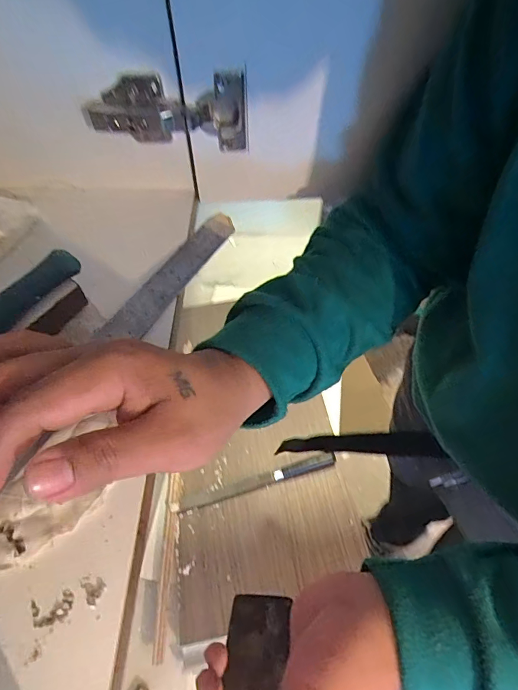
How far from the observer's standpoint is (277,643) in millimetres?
259

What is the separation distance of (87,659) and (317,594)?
0.433ft

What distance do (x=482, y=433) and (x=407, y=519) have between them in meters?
0.835

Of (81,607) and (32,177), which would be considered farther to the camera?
(32,177)

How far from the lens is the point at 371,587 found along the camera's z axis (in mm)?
247

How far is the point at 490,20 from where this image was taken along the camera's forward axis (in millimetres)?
202

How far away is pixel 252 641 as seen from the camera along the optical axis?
0.852 feet

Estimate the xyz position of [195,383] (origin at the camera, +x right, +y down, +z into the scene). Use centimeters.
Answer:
(-3.1, 1.9, 20.2)

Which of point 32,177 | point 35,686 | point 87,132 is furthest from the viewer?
point 32,177

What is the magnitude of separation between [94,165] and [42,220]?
2.63 inches

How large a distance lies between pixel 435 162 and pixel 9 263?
0.330 meters

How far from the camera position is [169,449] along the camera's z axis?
0.185 meters

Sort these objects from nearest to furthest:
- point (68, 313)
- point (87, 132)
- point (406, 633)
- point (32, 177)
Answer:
point (406, 633) < point (68, 313) < point (87, 132) < point (32, 177)

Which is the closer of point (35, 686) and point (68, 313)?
point (35, 686)

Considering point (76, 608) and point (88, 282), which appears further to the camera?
point (88, 282)

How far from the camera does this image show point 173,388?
194 millimetres

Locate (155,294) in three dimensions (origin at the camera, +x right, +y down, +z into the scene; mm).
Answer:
(-79, -39, 315)

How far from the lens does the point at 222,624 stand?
2.252 feet

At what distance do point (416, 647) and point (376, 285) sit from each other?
8.62 inches

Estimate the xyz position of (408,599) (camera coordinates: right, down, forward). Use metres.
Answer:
(0.084, 0.144, 0.233)

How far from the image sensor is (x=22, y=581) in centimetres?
21.5

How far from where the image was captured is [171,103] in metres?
0.320

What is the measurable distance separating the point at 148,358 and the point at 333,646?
0.175 metres
